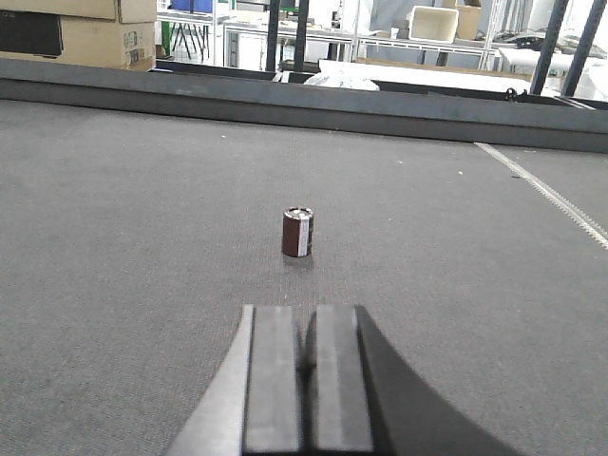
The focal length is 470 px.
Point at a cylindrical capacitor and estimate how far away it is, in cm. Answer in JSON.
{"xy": [299, 233], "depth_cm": 44.6}
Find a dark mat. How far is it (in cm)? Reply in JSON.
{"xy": [143, 238], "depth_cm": 46.9}
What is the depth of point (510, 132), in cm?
93.0
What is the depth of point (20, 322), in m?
0.341
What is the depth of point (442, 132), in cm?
93.1
